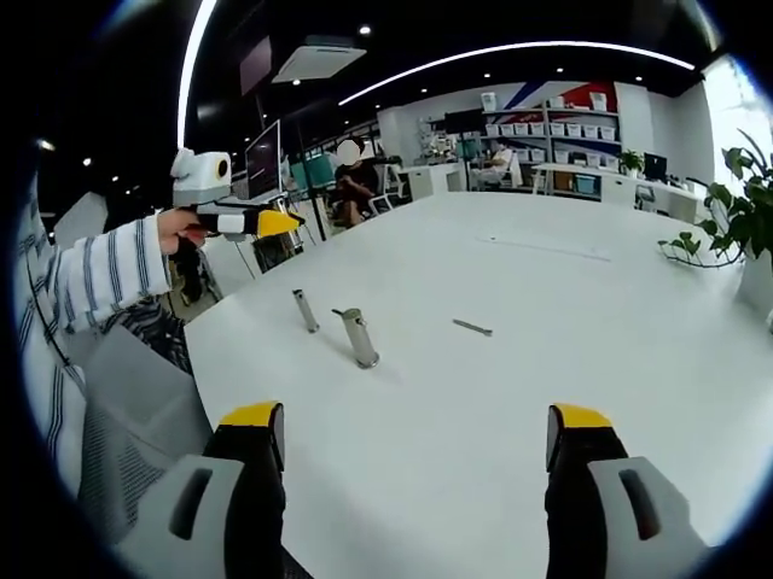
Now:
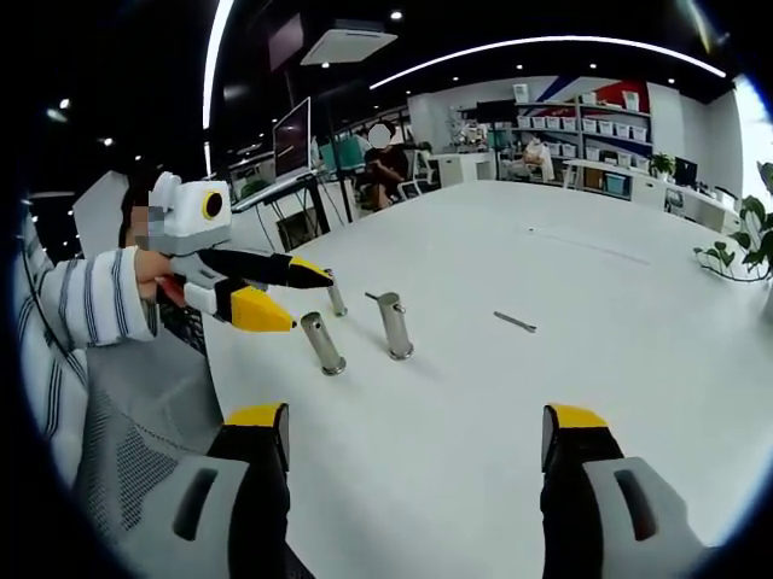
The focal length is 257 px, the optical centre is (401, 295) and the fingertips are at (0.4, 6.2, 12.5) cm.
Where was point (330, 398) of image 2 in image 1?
[305, 406]
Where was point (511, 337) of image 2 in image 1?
[472, 342]
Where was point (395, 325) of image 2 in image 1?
[359, 337]
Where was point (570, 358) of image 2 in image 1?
[530, 359]
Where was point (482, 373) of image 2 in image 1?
[443, 377]
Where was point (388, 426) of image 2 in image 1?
[358, 428]
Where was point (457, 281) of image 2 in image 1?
[420, 293]
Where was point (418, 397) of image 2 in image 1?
[384, 401]
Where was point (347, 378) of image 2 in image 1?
[320, 387]
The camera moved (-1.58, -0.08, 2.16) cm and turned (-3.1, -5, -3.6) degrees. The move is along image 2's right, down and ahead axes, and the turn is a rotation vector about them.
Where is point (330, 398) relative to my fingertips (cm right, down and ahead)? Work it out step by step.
Match in image 1: (305, 406)
Lens distortion: too large to triangulate
Depth ≈ 21.2 cm
Right of the camera ≈ -6.5 cm
Down from the camera ≈ 9.4 cm
From the fingertips = (right, down, depth) − fingertips = (-6.5, 9.4, 21.2) − (0.4, 6.2, 12.5) = (-6.9, 3.2, 8.7) cm
Between the fingers? no
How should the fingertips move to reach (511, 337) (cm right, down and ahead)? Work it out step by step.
Match in image 1: (472, 342)
Lens distortion: too large to triangulate
Depth ≈ 23.8 cm
Right of the camera ≈ 11.0 cm
Down from the camera ≈ 4.2 cm
From the fingertips = (right, down, depth) − fingertips = (11.0, 4.2, 23.8) − (0.4, 6.2, 12.5) = (10.6, -2.0, 11.3) cm
Between the fingers? no
